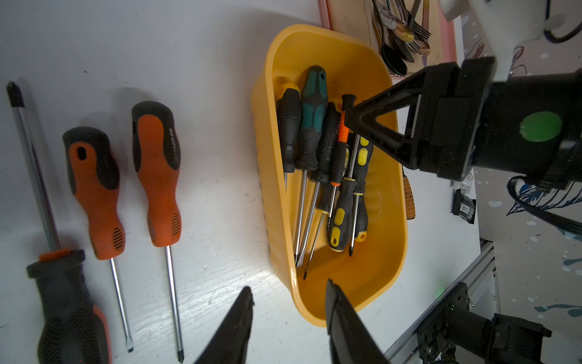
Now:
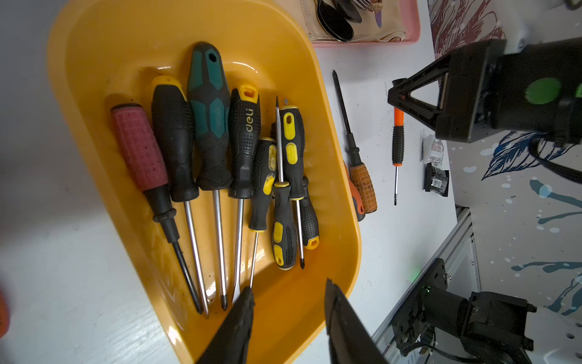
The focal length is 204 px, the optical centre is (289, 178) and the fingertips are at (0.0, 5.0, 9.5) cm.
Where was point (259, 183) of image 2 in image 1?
[333, 174]
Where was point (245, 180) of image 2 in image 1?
[326, 168]
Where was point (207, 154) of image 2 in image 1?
[306, 142]
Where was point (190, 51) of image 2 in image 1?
[307, 70]
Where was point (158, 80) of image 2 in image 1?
[288, 85]
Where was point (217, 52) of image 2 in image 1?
[325, 73]
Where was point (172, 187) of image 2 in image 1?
[281, 160]
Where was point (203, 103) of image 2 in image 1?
[312, 106]
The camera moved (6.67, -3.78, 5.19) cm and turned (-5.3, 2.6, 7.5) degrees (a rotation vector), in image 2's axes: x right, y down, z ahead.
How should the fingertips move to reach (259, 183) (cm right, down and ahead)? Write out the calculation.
Match in image 1: (333, 174)
Lens distortion: small
Without the rotation = (333, 174) rotated by (5.3, -2.6, -7.5) degrees = (322, 150)
Disparity in x = 322 - 259 = 63 px
Pixels from centre = 322 - 289 = 33 px
Depth = (focal length * move right - pixels from centre * move ahead) / disparity = (204 * 6.67 - 33 * 5.19) / 63 = (1360.68 - 171.27) / 63 = 1189.41 / 63 = 18.9 cm
Right of the camera = (x - centre x) * depth / focal length = (259 - 289) * 18.9 / 204 = -2.8 cm
Down from the camera = (y - centre y) * depth / focal length = (183 - 178) * 18.9 / 204 = 0.5 cm
From the fingertips = (right, down, depth) - fingertips = (-2.8, 0.5, 18.9) - (0.0, 5.0, 9.5) = (-2.8, -4.5, 9.4) cm
If I closed now, would that point be between the fingertips? no
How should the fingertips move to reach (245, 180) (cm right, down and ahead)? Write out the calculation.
Match in image 1: (326, 168)
Lens distortion: small
Without the rotation = (326, 168) rotated by (5.3, -2.6, -7.5) degrees = (314, 145)
Disparity in x = 314 - 245 = 69 px
Pixels from centre = 314 - 289 = 25 px
Depth = (focal length * move right - pixels from centre * move ahead) / disparity = (204 * 6.67 - 25 * 5.19) / 69 = (1360.68 - 129.75) / 69 = 1230.93 / 69 = 17.8 cm
Right of the camera = (x - centre x) * depth / focal length = (245 - 289) * 17.8 / 204 = -3.8 cm
Down from the camera = (y - centre y) * depth / focal length = (180 - 178) * 17.8 / 204 = 0.2 cm
From the fingertips = (right, down, depth) - fingertips = (-3.8, 0.2, 17.8) - (0.0, 5.0, 9.5) = (-3.8, -4.8, 8.3) cm
If I closed now, would that point be between the fingertips? no
